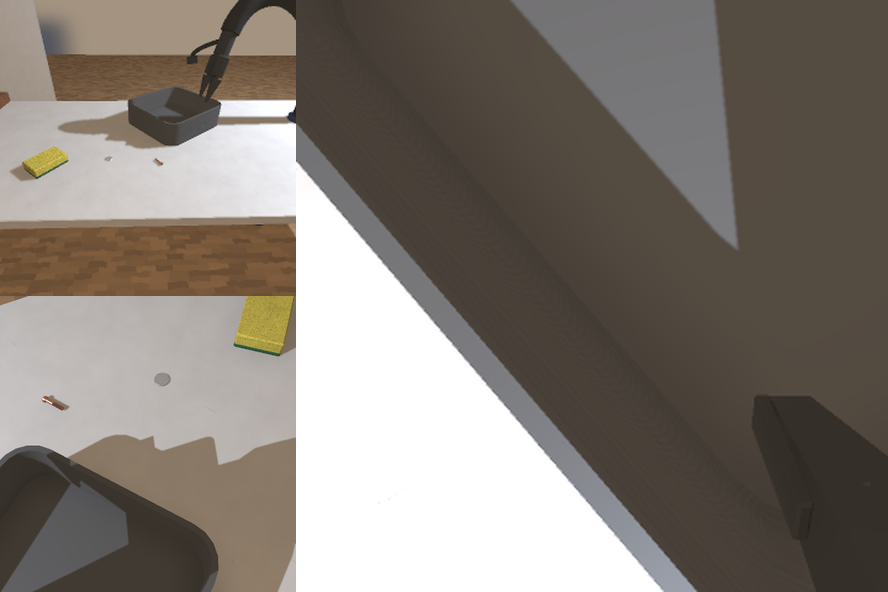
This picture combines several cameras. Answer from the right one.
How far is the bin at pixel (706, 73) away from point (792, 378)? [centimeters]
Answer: 10.5 centimeters
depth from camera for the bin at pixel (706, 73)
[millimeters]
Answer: 216 millimeters
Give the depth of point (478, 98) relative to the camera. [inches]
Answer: 9.1 inches
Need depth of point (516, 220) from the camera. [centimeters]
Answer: 23.9 centimeters
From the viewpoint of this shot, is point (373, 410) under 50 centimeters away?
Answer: yes
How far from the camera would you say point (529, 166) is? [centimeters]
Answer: 23.4 centimeters
